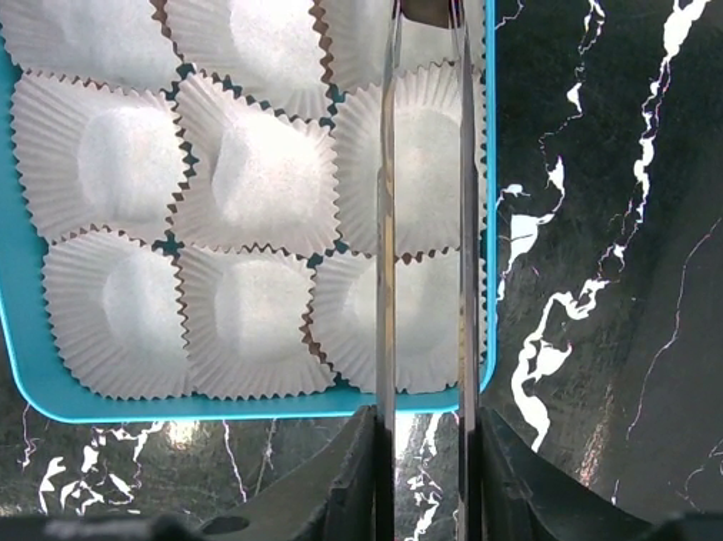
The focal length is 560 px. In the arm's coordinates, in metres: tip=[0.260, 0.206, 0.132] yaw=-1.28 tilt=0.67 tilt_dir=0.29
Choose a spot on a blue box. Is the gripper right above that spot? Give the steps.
Blue box: at (52, 391)
Spot straight below the gripper: (431, 346)
Offset right in the image ≈ -0.152 m
Offset up in the image ≈ -0.011 m
Image right, in the arm's axes = (cos(yaw), sin(yaw)) = (cos(-1.28), sin(-1.28)) = (0.287, -0.958)
Image up, in the arm's axes = (-sin(yaw), cos(yaw)) = (0.958, 0.287)
Move = offset right × image right + offset up × image up = -0.152 × (0.287, -0.958) + (-0.011) × (0.958, 0.287) = (-0.054, 0.142) m
Target = tip + move = (0.260, 0.206) + (-0.054, 0.142) = (0.206, 0.348) m
Length of the move = √((-0.054)² + 0.142²) = 0.152 m
Lined up (within 0.02 m)? 0.152 ≥ 0.02, so no
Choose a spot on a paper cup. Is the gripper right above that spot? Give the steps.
Paper cup: at (246, 299)
Spot straight below the gripper: (431, 346)
Offset right in the image ≈ -0.080 m
Offset up in the image ≈ 0.023 m
Image right, in the arm's axes = (cos(yaw), sin(yaw)) = (cos(-1.28), sin(-1.28)) = (0.287, -0.958)
Image up, in the arm's axes = (-sin(yaw), cos(yaw)) = (0.958, 0.287)
Move = offset right × image right + offset up × image up = -0.080 × (0.287, -0.958) + 0.023 × (0.958, 0.287) = (-0.001, 0.083) m
Target = tip + move = (0.260, 0.206) + (-0.001, 0.083) = (0.259, 0.289) m
Length of the move = √((-0.001)² + 0.083²) = 0.083 m
Lined up (within 0.02 m)? 0.083 ≥ 0.02, so no
